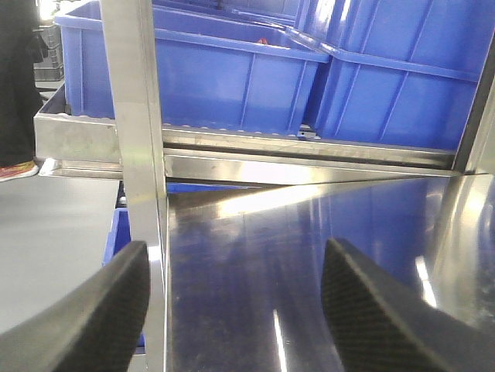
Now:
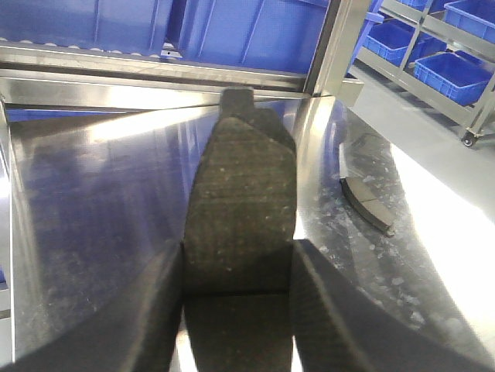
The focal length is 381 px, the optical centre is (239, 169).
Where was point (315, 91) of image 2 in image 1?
[468, 169]
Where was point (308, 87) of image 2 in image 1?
[457, 164]
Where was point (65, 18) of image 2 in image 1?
[218, 105]
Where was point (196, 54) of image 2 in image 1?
[333, 133]
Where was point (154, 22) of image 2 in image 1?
[293, 107]
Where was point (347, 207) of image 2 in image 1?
out of view
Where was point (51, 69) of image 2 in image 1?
[205, 148]
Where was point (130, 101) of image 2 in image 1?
[269, 177]
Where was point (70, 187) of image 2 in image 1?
[217, 254]
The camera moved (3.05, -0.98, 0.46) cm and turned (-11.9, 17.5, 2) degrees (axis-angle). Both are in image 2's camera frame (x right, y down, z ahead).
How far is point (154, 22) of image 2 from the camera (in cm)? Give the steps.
In image 1: (293, 107)
Lens distortion: small
Without the rotation = (293, 107) rotated by (11.9, -17.5, -2) degrees = (171, 21)
Disparity in x = 171 − 154 = 17 px
Pixels from centre = 171 − 239 = -68 px
Depth = (focal length × move right − pixels from centre × move ahead) / disparity = (381 × 3.05 − (-68) × 0.46) / 17 = (1162.05 − (-31.28)) / 17 = 1193.33 / 17 = 70.2 cm
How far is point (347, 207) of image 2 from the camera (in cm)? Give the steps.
In image 1: out of view, so can't triangulate
Estimated depth ≈ 53.1 cm
